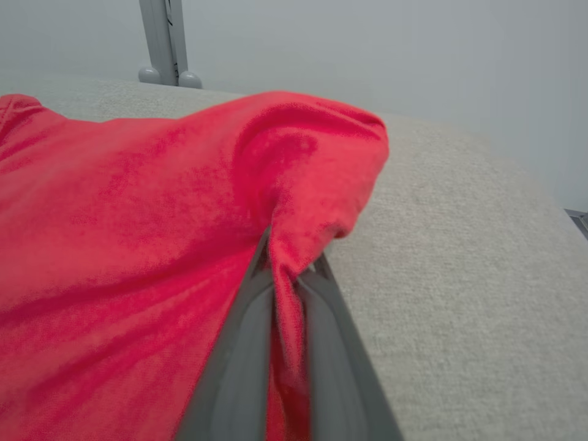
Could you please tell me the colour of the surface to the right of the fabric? The surface is light grey.
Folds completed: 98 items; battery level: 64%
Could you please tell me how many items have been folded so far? 98 items
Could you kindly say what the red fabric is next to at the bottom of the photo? The red fabric is next to the dark gripper fingers, with part of it hanging between them.
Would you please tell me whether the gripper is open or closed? The gripper looks closed on the red fabric.
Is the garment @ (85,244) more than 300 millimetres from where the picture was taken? No
